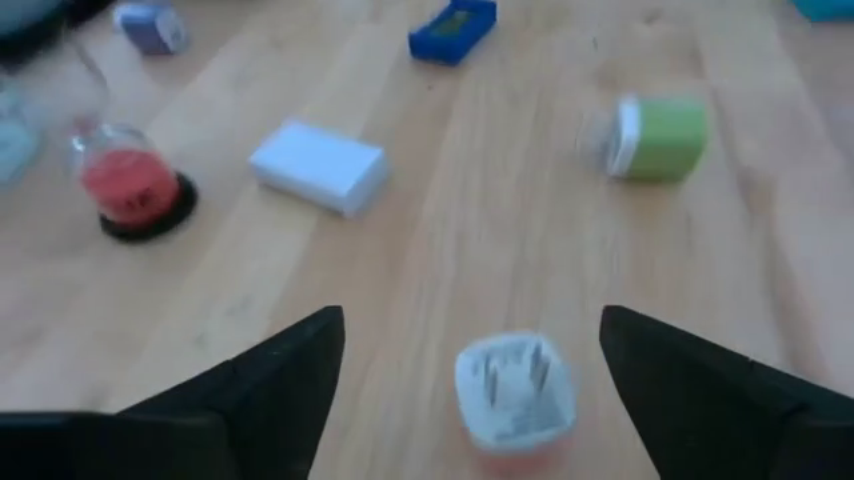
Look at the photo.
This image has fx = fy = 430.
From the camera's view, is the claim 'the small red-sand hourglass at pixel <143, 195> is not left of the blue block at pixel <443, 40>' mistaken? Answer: yes
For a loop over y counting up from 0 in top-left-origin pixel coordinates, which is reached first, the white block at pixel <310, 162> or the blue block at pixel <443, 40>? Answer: the blue block
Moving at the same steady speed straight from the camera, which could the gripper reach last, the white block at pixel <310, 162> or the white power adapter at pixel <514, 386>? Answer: the white block
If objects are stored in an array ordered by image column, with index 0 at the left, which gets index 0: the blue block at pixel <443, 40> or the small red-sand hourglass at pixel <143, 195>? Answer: the small red-sand hourglass
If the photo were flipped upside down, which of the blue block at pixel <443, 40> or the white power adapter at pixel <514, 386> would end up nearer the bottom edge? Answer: the blue block
